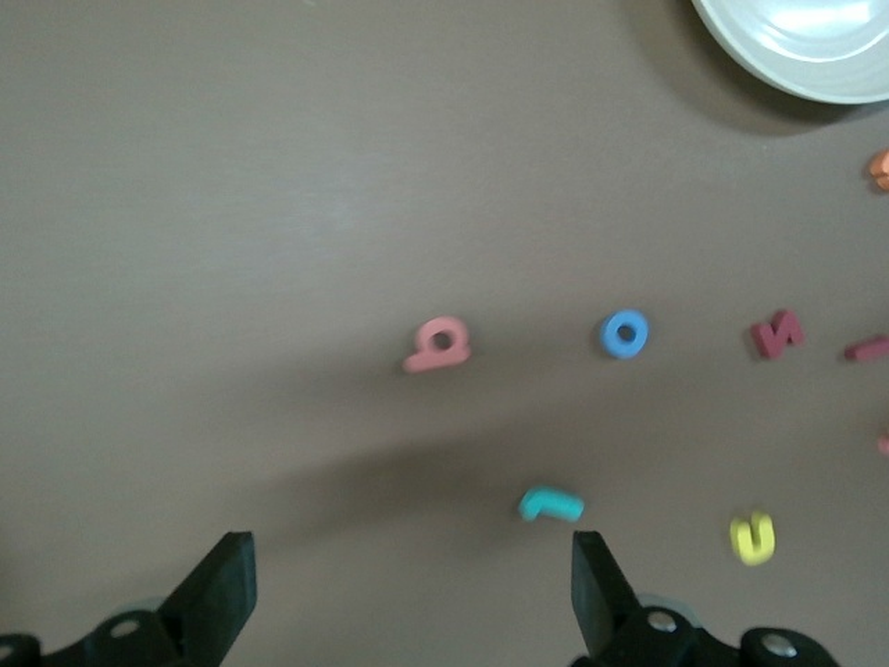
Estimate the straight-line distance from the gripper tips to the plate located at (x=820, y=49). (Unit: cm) About 32.6 cm.
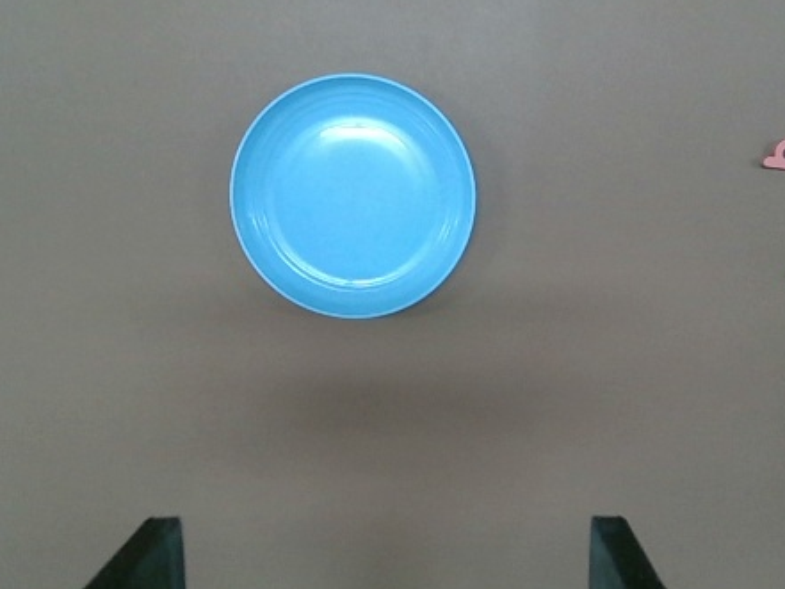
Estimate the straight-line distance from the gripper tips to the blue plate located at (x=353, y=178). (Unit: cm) About 43.3 cm.
